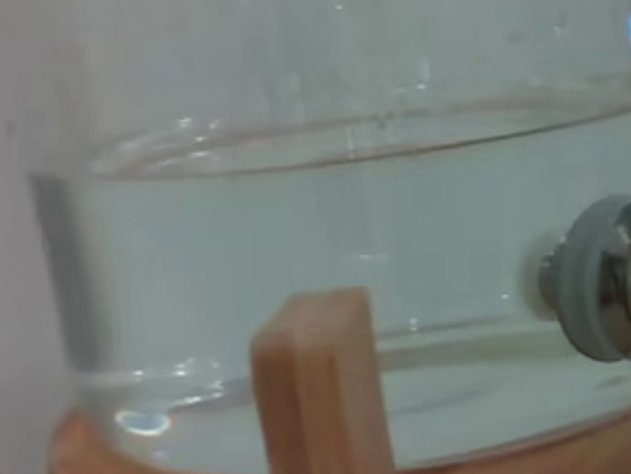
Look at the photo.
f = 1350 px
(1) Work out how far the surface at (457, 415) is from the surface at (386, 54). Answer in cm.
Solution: 6.9 cm
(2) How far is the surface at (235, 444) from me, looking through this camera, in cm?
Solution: 26.1 cm
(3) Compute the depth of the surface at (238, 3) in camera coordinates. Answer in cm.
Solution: 25.3 cm
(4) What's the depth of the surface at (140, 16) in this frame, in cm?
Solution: 26.4 cm
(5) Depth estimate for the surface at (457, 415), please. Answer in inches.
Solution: 10.0 in
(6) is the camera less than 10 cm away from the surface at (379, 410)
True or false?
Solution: False
